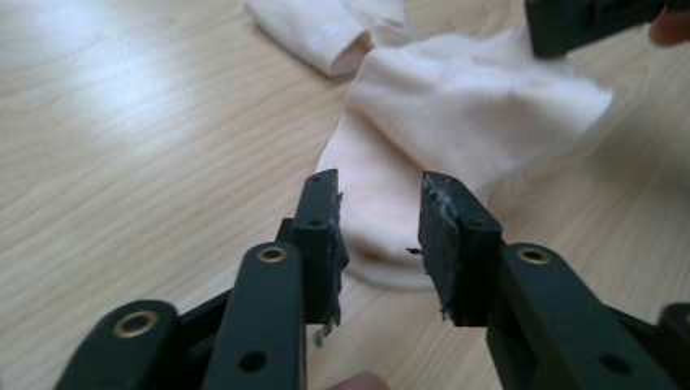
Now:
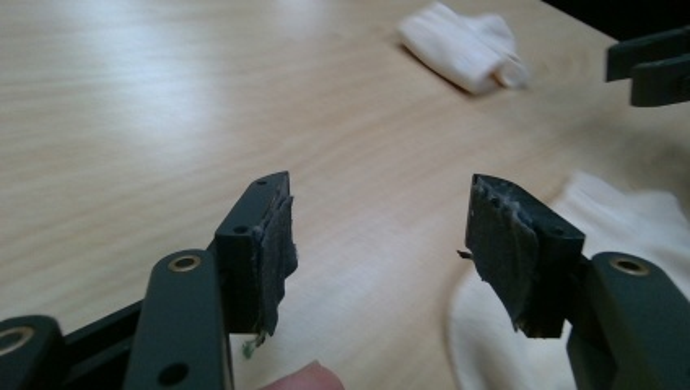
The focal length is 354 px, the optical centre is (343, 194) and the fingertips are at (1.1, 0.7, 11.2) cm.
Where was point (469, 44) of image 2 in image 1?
[327, 14]
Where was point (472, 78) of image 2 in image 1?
[329, 59]
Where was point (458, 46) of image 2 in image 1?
[312, 18]
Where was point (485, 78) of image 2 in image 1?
[345, 56]
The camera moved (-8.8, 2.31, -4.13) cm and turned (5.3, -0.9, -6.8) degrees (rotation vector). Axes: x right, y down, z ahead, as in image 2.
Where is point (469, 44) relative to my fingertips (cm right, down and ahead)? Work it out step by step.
Match in image 1: (327, 14)
Lens distortion: small
Corrected for the turn = (327, 14) rotated by (-5.3, 0.9, 6.8) degrees = (352, 53)
Disparity in x = 352 - 469 = -117 px
Pixels from centre = 352 - 343 = 9 px
Depth = (focal length · move right - pixels from centre · move ahead) / disparity = (354 · (-8.8) - 9 · (-4.13)) / (-117) = (-3115.2 - (-37.17)) / (-117) = -3078.03 / (-117) = 26.3 cm
Right of the camera = (x - centre x) · depth / focal length = (469 - 343) · 26.3 / 354 = 9.4 cm
Down from the camera = (y - centre y) · depth / focal length = (44 - 194) · 26.3 / 354 = -11.1 cm
From the fingertips = (right, down, depth) - fingertips = (9.4, -11.1, 26.3) - (1.1, 0.7, 11.2) = (8.3, -11.8, 15.1) cm
Between the fingers? no
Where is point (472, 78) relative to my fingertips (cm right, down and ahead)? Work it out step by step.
Match in image 1: (329, 59)
Lens distortion: small
Corrected for the turn = (329, 59) rotated by (-5.3, 0.9, 6.8) degrees = (349, 95)
Disparity in x = 349 - 472 = -123 px
Pixels from centre = 349 - 343 = 6 px
Depth = (focal length · move right - pixels from centre · move ahead) / disparity = (354 · (-8.8) - 6 · (-4.13)) / (-123) = (-3115.2 - (-24.78)) / (-123) = -3090.42 / (-123) = 25.1 cm
Right of the camera = (x - centre x) · depth / focal length = (472 - 343) · 25.1 / 354 = 9.1 cm
Down from the camera = (y - centre y) · depth / focal length = (78 - 194) · 25.1 / 354 = -8.2 cm
From the fingertips = (right, down, depth) - fingertips = (9.1, -8.2, 25.1) - (1.1, 0.7, 11.2) = (8.0, -8.9, 13.9) cm
Between the fingers? no
